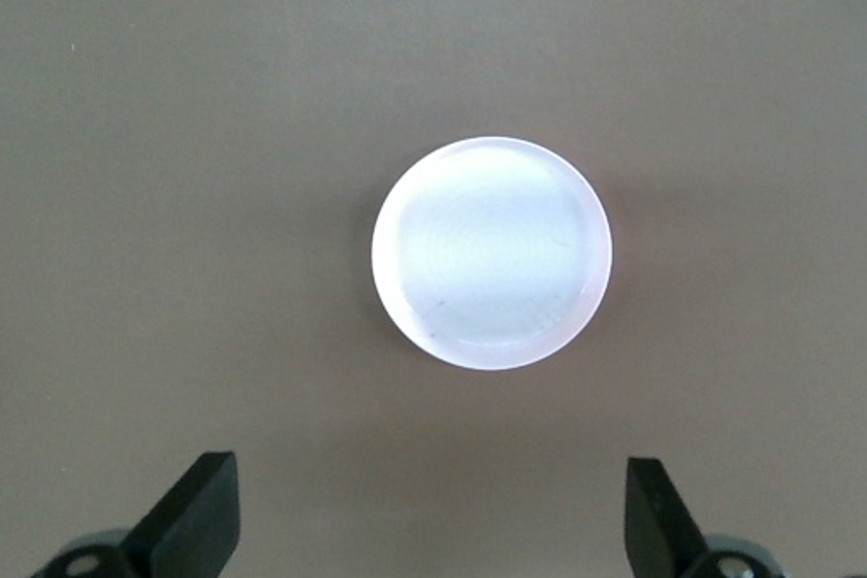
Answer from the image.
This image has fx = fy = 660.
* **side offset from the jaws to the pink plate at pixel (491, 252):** right 22 millimetres
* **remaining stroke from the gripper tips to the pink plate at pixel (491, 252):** 364 millimetres
